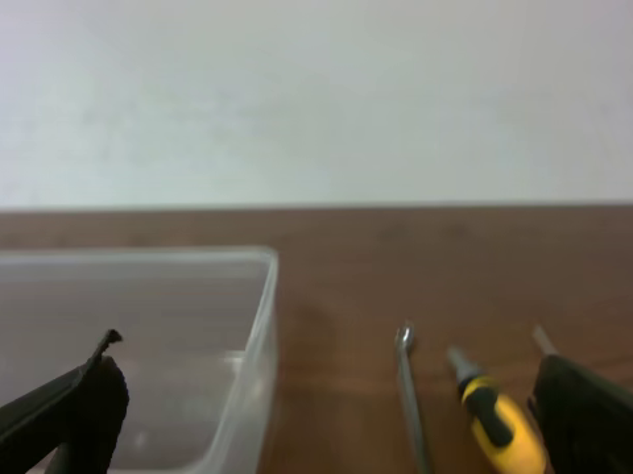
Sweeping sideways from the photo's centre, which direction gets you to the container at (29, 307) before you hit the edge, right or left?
left
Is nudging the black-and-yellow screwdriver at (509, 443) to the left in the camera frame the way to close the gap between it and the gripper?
yes
